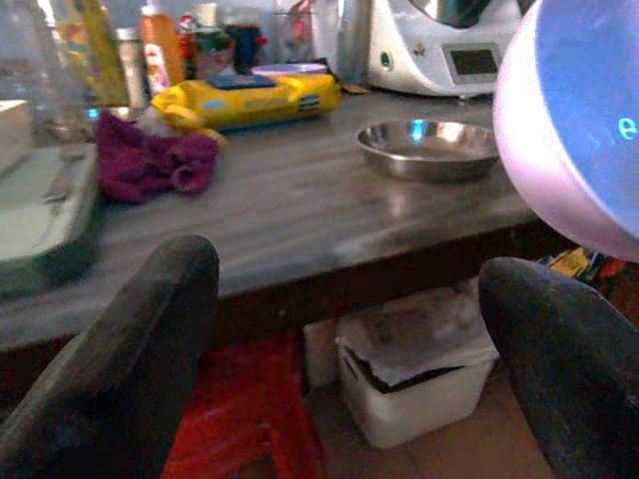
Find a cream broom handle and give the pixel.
This image doesn't seem to have a cream broom handle in it.
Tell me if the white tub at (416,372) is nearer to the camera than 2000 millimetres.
Yes.
